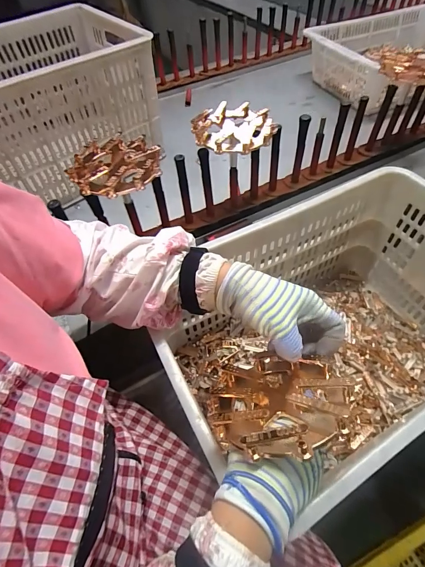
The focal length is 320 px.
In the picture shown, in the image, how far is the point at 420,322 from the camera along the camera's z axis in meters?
0.67

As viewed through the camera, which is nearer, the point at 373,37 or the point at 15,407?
the point at 15,407

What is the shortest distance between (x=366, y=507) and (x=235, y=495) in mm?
1129

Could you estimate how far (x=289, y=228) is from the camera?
53.9cm

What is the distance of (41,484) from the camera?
0.22 meters

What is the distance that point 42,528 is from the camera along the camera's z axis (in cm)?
22.0

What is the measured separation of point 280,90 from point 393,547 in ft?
4.14

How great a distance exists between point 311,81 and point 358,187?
73.9 centimetres

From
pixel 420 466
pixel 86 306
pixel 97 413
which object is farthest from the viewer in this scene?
pixel 420 466

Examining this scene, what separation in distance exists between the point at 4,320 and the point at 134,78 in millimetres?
610

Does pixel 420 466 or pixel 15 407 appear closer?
pixel 15 407

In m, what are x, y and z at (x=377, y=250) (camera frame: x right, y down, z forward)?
(0.359, -0.071, 0.698)

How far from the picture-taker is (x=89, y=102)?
630 millimetres

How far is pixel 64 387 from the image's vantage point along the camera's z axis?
0.26m

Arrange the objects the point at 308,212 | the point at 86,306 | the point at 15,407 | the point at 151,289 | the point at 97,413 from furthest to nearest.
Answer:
the point at 308,212 → the point at 86,306 → the point at 151,289 → the point at 97,413 → the point at 15,407

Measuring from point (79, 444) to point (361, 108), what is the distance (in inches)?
29.59

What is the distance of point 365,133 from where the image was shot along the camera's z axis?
883 millimetres

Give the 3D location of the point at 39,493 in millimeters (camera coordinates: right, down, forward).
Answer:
(-119, 145, 221)

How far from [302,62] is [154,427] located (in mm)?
1296

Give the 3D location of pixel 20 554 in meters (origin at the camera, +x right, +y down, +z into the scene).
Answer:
(-0.115, 0.161, 0.191)

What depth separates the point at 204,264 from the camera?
356mm

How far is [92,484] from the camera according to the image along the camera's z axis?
253 mm

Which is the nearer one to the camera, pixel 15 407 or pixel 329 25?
pixel 15 407
